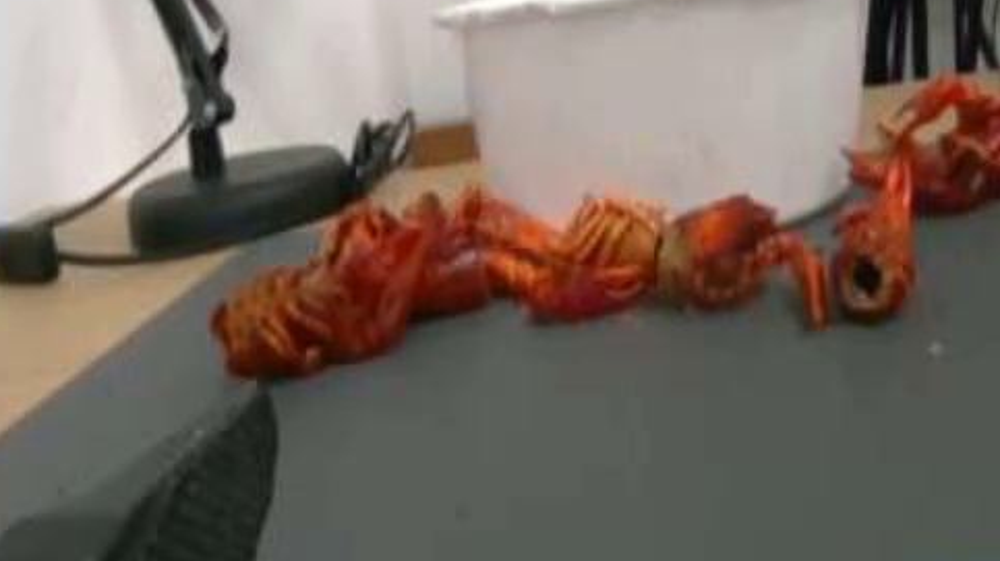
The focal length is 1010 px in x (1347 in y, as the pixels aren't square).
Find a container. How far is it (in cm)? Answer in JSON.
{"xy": [698, 81], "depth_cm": 42.0}
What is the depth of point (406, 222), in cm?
46.0
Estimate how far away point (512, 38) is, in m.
0.441
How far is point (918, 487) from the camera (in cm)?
24.6
